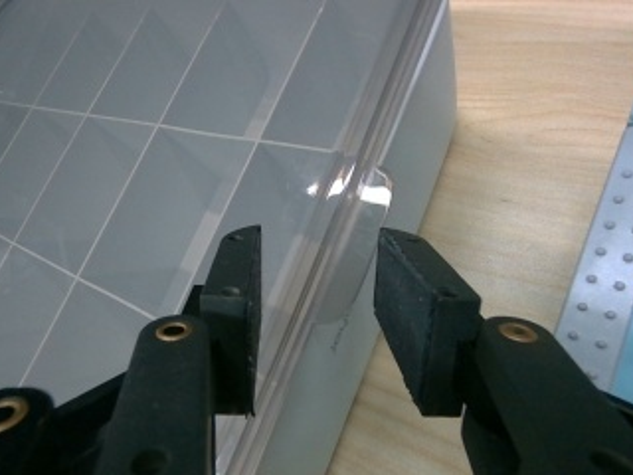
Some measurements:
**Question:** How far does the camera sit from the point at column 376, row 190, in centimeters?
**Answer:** The estimated depth of the point at column 376, row 190 from the camera is 9.7 centimeters.

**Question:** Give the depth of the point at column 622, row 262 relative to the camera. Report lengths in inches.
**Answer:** The depth of the point at column 622, row 262 is 3.5 inches.

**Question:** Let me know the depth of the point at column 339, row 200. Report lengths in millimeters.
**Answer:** The point at column 339, row 200 has a depth from the camera of 98 millimeters.

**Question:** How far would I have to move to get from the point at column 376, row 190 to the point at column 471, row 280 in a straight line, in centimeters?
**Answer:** distance from the point at column 376, row 190 to the point at column 471, row 280 is roughly 9.9 centimeters

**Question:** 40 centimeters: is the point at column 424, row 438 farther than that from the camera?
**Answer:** No.

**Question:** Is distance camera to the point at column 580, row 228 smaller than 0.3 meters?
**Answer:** Yes.

